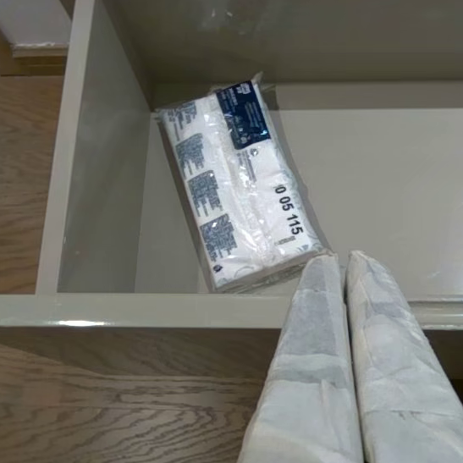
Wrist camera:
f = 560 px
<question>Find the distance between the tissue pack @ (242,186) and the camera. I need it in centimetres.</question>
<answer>50.7</answer>
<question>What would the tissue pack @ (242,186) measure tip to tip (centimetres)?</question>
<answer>19.5</answer>
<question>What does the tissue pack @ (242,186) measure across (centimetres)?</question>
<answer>10.5</answer>
